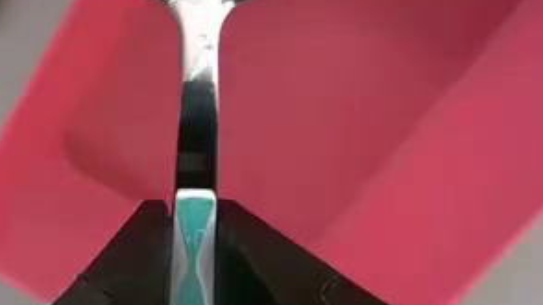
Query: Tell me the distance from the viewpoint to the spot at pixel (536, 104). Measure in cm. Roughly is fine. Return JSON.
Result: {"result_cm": 22}
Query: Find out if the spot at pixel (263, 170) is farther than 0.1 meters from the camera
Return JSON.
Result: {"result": true}
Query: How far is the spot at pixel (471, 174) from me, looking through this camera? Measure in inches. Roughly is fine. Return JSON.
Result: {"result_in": 9}
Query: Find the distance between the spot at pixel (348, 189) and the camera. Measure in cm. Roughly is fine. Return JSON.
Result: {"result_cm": 23}
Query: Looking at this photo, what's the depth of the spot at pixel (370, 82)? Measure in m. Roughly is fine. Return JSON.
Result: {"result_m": 0.22}
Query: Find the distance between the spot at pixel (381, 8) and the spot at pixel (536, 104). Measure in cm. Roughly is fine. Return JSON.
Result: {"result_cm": 6}
